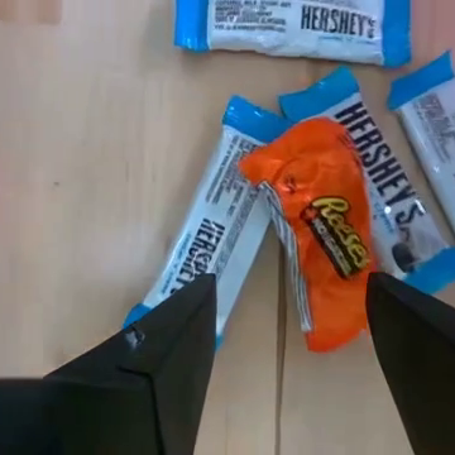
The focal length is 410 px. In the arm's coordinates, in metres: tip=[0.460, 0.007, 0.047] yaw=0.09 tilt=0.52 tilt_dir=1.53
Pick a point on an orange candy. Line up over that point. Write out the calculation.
Orange candy: pixel (319, 247)
Going straight down, the gripper lands at: (280, 295)
Error right in the image ≈ 0.011 m
Error up in the image ≈ 0.016 m
Image right, in the arm's axes = (cos(yaw), sin(yaw)) = (cos(0.09), sin(0.09)) = (0.996, 0.090)
Image up, in the arm's axes = (-sin(yaw), cos(yaw)) = (-0.090, 0.996)
Move = error right × image right + error up × image up = 0.011 × (0.996, 0.090) + 0.016 × (-0.090, 0.996) = (0.010, 0.017) m
Goal = tip + move = (0.460, 0.007) + (0.010, 0.017) = (0.470, 0.024) m
Distance to move = √(0.010² + 0.017²) = 0.01972 m
Lined up before the move (within 0.02 m)? 0.01972 < 0.02, so yes
